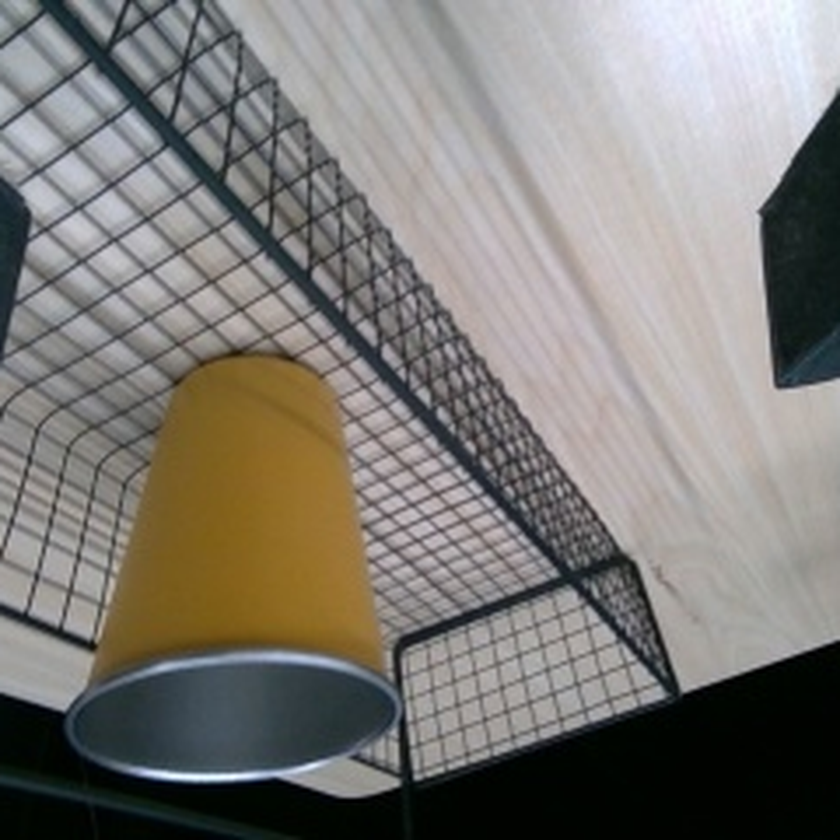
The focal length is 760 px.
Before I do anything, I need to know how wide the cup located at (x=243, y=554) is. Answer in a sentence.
The true width of the cup located at (x=243, y=554) is 69 mm.
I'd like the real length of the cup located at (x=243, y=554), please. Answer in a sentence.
The length of the cup located at (x=243, y=554) is about 122 mm.
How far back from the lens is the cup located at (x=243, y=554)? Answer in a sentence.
The picture puts the cup located at (x=243, y=554) at a depth of 192 mm.
